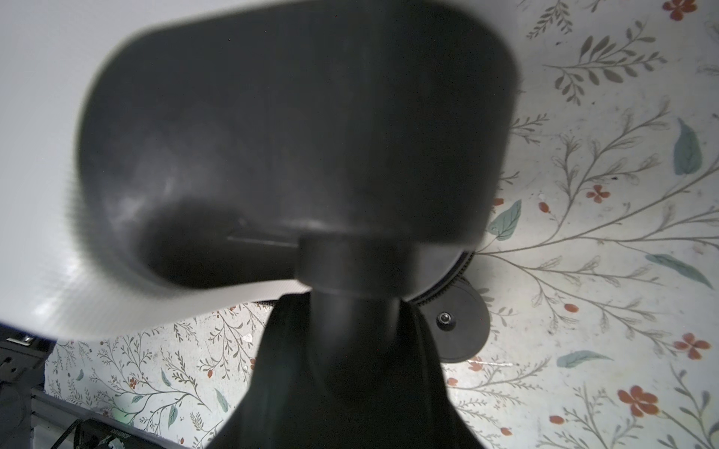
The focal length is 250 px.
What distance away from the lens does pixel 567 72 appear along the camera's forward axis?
0.189m

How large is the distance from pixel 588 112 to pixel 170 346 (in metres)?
0.513

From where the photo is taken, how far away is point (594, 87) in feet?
0.600

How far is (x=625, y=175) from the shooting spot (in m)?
0.175

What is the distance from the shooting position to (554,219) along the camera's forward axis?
0.622 feet

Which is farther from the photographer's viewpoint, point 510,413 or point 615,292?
point 510,413

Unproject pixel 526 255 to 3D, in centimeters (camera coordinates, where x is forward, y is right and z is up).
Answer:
(19.5, 14.0, -2.6)

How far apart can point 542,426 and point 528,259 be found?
117 millimetres

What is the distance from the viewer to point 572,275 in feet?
0.604

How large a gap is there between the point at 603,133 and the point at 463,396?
21.6 cm

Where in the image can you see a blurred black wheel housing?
[291,136]

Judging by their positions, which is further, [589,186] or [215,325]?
[215,325]

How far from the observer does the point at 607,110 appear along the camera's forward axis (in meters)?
0.180

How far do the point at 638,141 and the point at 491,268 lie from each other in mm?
124

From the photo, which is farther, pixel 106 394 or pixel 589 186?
pixel 106 394

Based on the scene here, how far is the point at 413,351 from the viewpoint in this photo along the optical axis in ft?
0.215

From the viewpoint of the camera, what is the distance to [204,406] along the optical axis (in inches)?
12.71

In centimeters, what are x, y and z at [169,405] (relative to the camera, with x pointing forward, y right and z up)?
(34.8, -24.4, -24.2)
